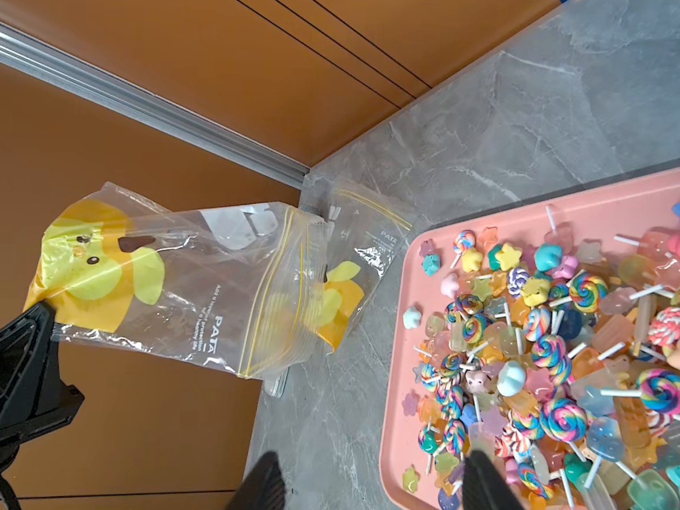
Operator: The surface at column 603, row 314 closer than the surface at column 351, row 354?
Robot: yep
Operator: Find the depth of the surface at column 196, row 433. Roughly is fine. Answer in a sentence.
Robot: The distance between the camera and the surface at column 196, row 433 comes out to 29 in.
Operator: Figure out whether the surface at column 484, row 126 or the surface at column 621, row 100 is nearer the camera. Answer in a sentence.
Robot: Out of the surface at column 621, row 100 and the surface at column 484, row 126, closest to the camera is the surface at column 621, row 100.
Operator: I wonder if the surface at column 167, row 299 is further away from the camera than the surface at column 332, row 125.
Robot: nope
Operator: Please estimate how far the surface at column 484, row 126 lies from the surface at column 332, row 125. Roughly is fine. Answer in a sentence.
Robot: The surface at column 332, row 125 lies at a distance from the surface at column 484, row 126 of about 14 in.
